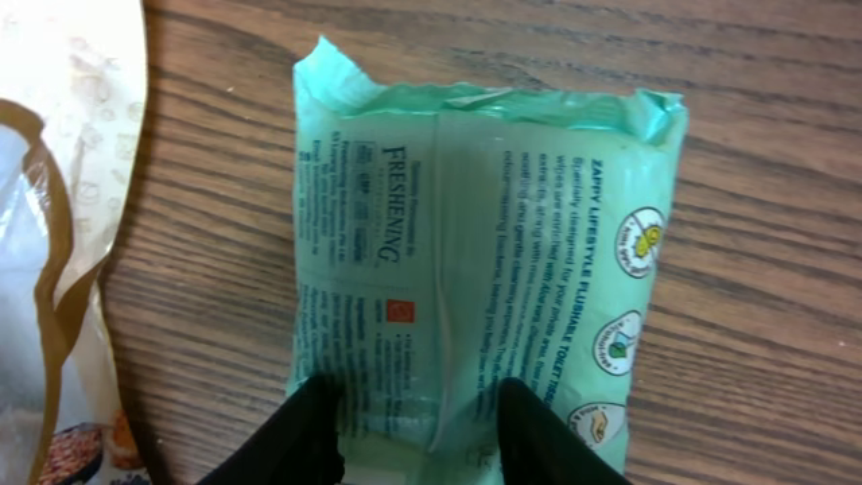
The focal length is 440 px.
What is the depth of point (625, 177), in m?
0.07
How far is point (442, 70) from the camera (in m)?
0.10
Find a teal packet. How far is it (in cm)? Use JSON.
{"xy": [482, 194], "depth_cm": 7.4}
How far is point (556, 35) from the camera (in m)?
0.10
